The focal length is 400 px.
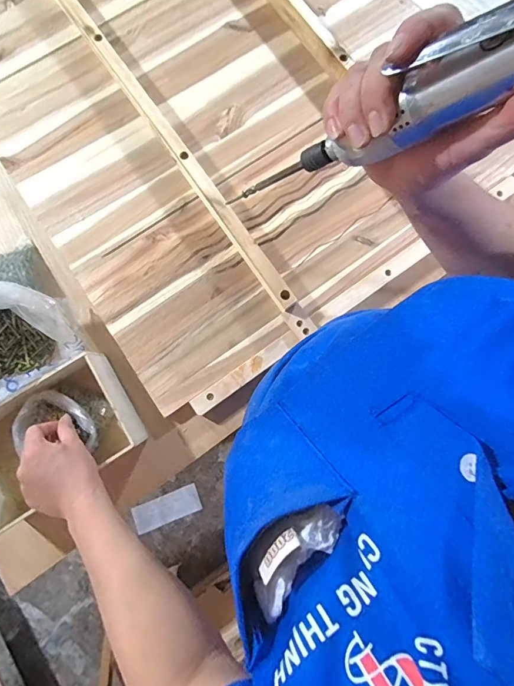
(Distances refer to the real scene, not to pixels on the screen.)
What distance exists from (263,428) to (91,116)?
576 mm

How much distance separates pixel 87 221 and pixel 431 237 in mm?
471

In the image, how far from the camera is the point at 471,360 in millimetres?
234

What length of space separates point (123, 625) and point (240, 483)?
23.0 cm

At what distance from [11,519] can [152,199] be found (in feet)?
1.52

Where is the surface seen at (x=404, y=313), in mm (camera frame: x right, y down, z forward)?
(106, -24, 291)

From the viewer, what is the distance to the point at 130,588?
38.9 cm

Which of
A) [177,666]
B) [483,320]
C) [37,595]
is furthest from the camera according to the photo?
[37,595]

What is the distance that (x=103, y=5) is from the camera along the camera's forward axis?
23.37 inches

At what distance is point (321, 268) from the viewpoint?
57.6 cm

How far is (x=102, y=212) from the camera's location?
56.8 cm

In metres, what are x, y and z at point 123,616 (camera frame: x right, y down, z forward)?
(-0.116, 0.230, 0.374)

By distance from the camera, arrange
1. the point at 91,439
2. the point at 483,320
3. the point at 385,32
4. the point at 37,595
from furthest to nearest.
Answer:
the point at 37,595 → the point at 385,32 → the point at 91,439 → the point at 483,320

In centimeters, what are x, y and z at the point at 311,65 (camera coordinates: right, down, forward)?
(8.8, -45.0, 59.6)

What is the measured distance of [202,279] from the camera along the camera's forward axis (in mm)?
565

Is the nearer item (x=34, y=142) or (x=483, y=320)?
(x=483, y=320)

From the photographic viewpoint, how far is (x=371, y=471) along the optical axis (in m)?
0.21

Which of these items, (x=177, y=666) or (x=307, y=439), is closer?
(x=307, y=439)

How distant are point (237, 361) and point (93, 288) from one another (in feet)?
0.76

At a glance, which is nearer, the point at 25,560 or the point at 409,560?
the point at 409,560

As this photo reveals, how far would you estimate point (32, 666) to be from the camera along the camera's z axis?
3.915ft

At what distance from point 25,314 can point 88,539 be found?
10.58 inches

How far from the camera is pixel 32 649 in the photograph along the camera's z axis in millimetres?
1225
